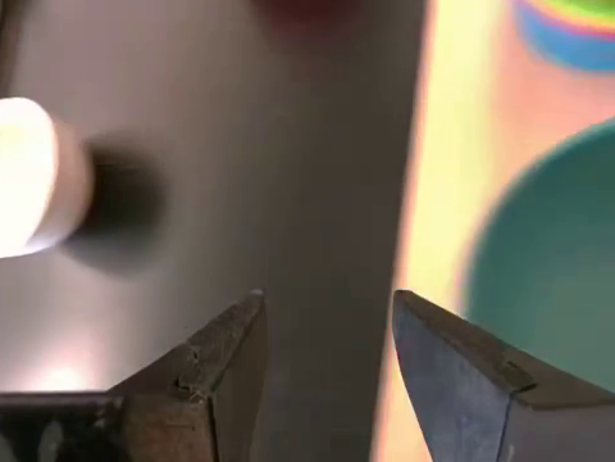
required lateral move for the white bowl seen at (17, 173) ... left
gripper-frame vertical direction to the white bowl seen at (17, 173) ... down
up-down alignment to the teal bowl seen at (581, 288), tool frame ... 4 centimeters down
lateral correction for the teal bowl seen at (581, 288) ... 13 centimeters right
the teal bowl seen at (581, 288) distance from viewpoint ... 20 centimeters
